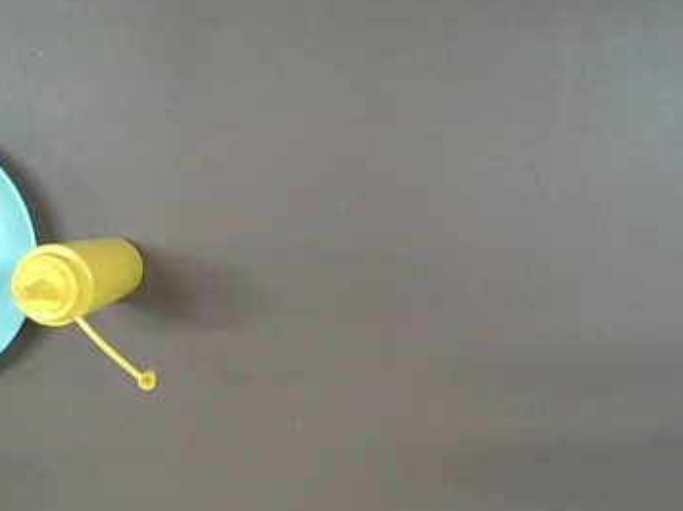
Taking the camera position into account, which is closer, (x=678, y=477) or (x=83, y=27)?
(x=83, y=27)

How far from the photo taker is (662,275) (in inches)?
22.74

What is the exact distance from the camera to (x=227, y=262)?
0.56 metres

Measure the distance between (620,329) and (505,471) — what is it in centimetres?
14.2

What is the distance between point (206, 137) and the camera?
0.56 metres

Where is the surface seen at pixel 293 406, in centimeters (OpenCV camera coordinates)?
(-3.8, 11.8, 57.2)

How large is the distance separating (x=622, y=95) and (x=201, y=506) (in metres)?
0.45

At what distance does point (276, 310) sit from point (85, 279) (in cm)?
17.4

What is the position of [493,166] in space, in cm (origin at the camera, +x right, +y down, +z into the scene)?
(11.2, -6.6, 56.6)

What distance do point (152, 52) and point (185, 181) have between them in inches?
3.77

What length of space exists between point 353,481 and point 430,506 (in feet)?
0.21

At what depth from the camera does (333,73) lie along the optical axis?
1.824 ft

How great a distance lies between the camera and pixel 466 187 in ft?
1.86

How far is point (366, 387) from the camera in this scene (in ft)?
1.88

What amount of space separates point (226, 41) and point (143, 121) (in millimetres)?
84

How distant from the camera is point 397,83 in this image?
559 mm

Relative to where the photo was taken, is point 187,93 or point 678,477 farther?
point 678,477

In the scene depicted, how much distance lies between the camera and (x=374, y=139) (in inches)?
22.06

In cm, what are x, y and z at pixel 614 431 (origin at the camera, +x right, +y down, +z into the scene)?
(21.5, 13.9, 58.5)

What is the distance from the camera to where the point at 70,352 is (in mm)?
562
